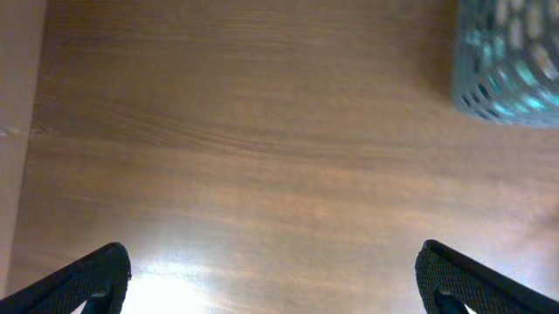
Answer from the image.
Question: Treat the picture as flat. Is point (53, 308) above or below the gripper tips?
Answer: Below.

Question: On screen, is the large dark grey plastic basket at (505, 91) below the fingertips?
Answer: No.

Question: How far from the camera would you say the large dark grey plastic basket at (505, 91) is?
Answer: Around 10.1 in.

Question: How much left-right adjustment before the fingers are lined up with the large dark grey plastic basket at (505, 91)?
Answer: Right 8.1 in.

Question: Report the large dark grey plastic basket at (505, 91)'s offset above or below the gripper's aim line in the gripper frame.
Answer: Up 0.6 in.

